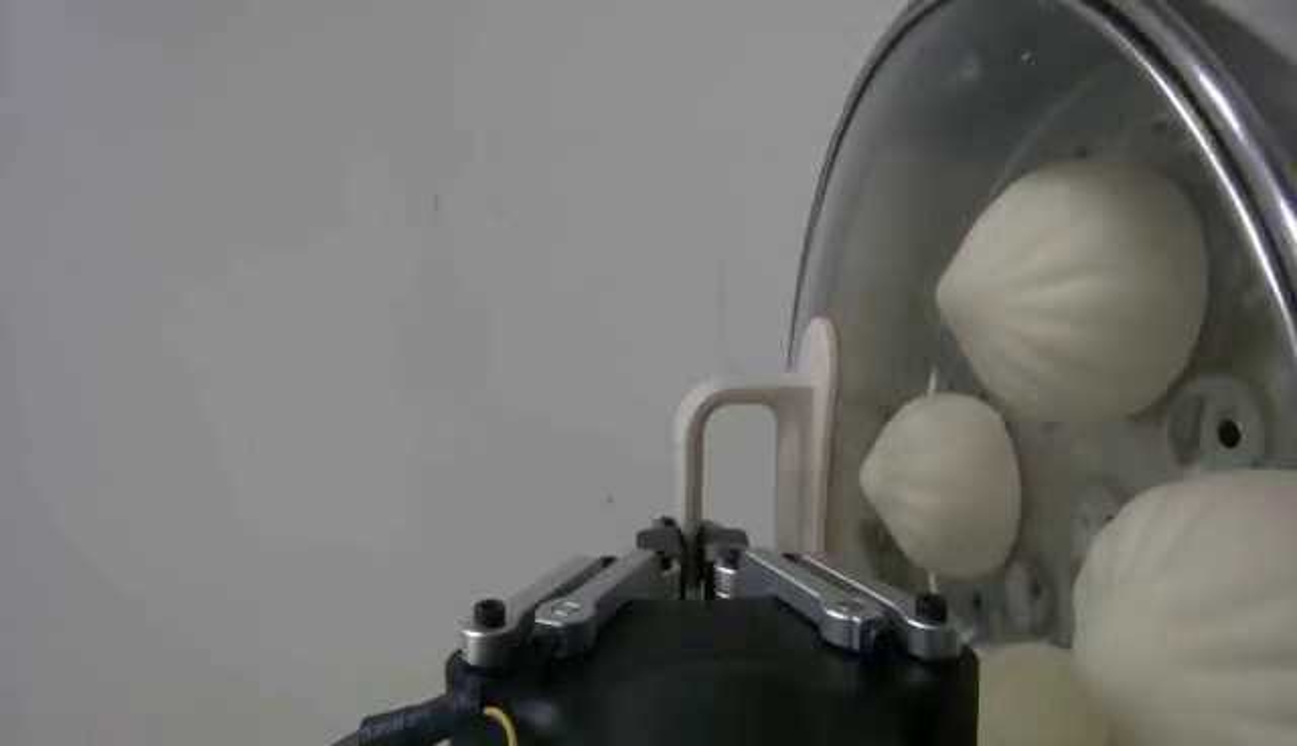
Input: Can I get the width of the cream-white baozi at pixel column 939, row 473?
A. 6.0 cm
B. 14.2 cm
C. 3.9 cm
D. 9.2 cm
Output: A. 6.0 cm
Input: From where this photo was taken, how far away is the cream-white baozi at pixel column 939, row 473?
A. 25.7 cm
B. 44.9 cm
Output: A. 25.7 cm
